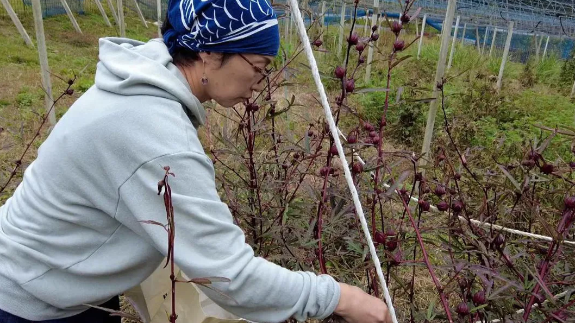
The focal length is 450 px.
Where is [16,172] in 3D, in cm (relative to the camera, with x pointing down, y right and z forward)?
(6, -135, 220)

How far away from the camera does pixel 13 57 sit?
6.60 m

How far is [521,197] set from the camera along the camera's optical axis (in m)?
1.07

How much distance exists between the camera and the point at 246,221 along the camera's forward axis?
156 centimetres

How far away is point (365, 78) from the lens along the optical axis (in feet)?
23.6

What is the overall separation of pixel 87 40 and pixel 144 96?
29.7 feet

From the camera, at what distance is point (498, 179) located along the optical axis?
2317mm

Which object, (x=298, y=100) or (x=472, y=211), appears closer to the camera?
(x=472, y=211)

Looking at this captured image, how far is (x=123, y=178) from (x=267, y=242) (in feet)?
2.47

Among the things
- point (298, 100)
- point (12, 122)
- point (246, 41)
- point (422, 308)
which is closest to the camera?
point (246, 41)

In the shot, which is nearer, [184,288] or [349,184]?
[349,184]

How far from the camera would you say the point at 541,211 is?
165 centimetres

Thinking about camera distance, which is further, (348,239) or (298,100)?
(298,100)

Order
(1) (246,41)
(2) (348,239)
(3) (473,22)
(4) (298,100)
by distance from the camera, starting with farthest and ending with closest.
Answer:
(3) (473,22)
(4) (298,100)
(2) (348,239)
(1) (246,41)

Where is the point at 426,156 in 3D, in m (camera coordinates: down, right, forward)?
(-0.04, 1.09, 3.53)

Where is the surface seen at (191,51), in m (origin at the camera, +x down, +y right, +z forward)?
(-0.28, -0.24, 1.11)

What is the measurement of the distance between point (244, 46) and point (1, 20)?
9932 mm

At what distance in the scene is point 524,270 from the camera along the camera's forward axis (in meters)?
1.27

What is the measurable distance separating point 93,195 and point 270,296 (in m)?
0.45

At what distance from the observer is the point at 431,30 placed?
71.2 feet

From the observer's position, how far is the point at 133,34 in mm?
9954

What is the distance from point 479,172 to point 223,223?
4.17 ft

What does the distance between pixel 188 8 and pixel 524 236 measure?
124 centimetres
